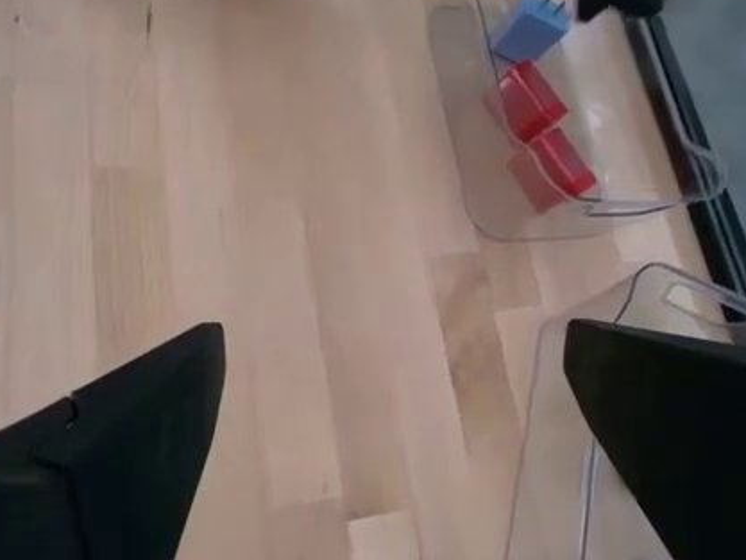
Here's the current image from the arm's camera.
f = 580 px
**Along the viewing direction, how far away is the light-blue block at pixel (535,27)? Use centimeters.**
Approximately 49.2 centimeters.

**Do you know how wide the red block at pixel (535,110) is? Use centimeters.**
Approximately 5.8 centimeters.

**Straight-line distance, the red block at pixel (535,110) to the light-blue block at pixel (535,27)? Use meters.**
Approximately 0.078 meters.

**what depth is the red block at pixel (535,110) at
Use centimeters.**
Approximately 47.2 centimeters.

